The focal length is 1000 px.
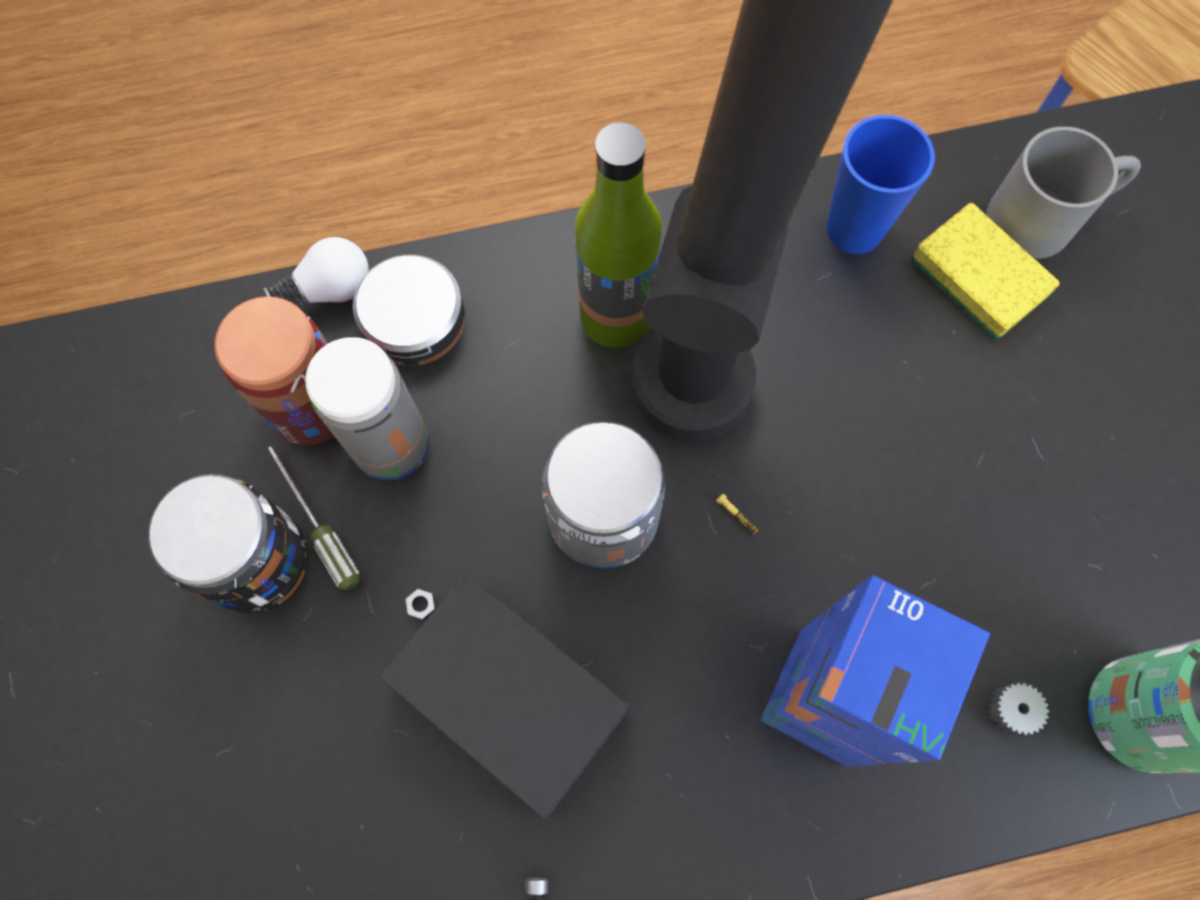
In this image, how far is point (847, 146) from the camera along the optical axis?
2.445ft

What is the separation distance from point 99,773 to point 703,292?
0.540 m

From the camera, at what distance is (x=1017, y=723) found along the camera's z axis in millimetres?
698

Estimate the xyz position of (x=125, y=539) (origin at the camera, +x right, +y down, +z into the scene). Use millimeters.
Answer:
(-362, 68, 763)

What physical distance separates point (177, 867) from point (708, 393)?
49.9 cm

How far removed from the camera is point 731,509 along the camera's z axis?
0.762m

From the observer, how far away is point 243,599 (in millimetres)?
695

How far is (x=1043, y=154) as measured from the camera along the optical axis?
0.813 meters

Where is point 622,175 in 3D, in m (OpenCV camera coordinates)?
(0.014, -0.166, 0.607)

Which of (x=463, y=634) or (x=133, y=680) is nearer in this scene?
(x=463, y=634)

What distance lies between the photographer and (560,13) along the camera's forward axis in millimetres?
2056

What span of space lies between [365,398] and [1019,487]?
49.6 cm

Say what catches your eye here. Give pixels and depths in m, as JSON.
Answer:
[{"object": "bottle", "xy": [617, 241], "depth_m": 0.665}, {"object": "bulb", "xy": [325, 274], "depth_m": 0.782}]

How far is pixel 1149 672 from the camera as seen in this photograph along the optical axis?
0.645 metres

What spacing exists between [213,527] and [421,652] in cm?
16.0

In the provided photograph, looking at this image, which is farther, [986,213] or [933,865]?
[986,213]

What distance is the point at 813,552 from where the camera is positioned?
0.758 metres
